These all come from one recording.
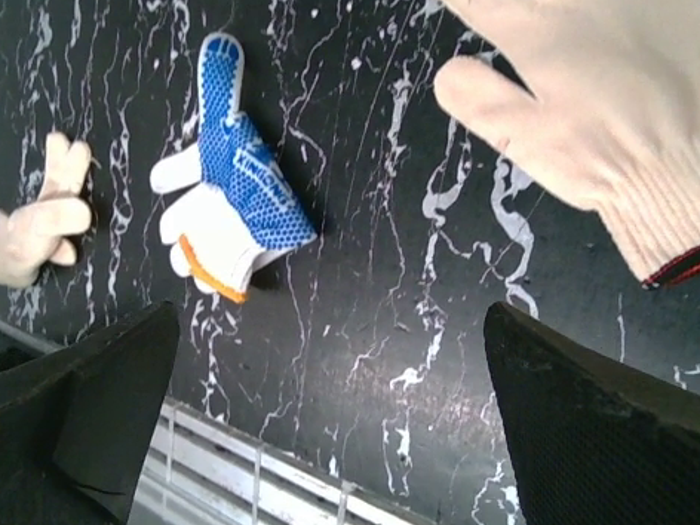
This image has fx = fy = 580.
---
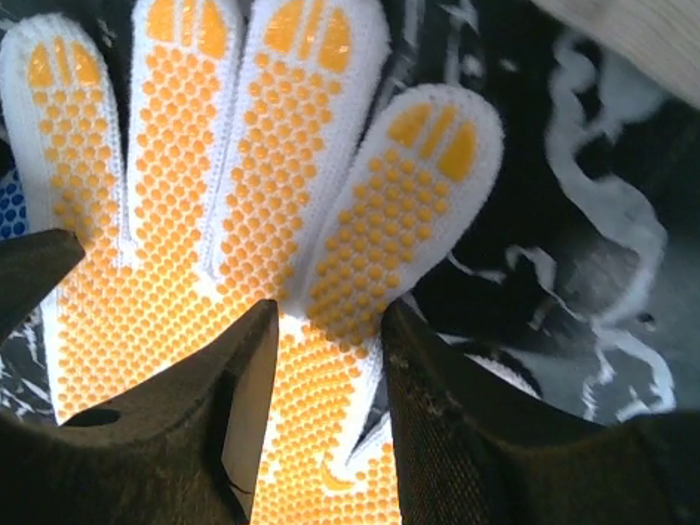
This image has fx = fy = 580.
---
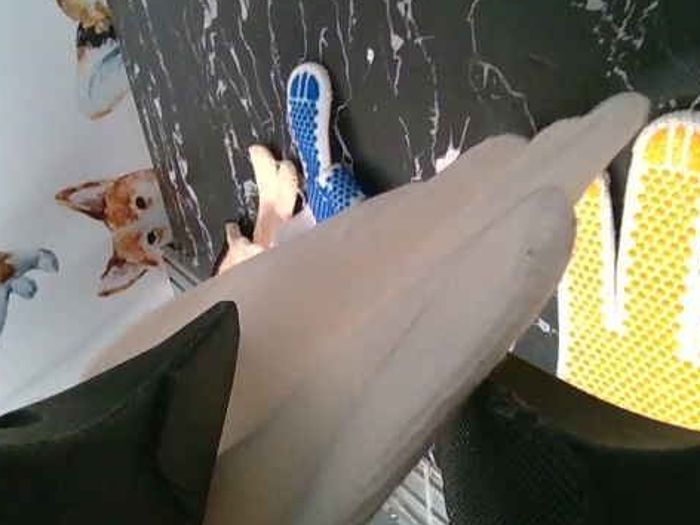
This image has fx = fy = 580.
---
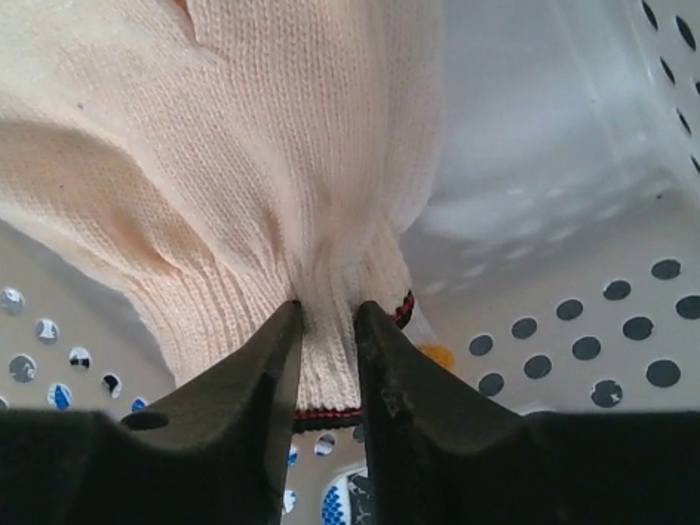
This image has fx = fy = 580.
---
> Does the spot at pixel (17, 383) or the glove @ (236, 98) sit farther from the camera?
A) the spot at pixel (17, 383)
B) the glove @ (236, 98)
A
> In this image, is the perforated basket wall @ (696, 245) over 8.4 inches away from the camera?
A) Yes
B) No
B
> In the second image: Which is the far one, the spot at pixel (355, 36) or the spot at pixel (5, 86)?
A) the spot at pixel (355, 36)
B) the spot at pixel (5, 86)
B
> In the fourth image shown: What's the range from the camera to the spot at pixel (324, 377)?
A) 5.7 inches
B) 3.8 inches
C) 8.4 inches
A
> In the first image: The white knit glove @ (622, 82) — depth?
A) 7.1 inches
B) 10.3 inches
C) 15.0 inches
B
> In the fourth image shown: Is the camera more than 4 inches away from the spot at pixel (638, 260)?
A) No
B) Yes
B
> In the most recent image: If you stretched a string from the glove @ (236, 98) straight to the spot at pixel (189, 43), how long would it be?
0.6 inches.
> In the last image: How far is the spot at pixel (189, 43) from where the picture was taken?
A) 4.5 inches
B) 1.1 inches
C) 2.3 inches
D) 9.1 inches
A
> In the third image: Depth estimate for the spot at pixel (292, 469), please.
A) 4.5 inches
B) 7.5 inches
A
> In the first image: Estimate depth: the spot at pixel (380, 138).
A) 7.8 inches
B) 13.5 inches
B
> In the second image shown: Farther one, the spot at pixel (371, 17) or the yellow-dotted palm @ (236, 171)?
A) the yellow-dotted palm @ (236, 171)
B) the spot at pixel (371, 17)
A
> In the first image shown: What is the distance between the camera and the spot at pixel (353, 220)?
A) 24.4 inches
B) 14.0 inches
B
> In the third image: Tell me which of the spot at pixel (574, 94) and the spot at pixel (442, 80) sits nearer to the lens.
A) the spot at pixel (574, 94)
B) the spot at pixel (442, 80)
A
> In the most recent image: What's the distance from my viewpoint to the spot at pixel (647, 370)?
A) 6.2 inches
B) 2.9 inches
A
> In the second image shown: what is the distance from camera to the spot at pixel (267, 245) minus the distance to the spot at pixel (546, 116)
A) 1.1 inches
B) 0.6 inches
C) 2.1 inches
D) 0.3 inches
A
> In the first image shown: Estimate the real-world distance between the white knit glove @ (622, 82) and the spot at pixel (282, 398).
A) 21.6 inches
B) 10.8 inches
B
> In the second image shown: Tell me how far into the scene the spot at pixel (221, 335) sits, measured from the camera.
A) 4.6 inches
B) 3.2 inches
A
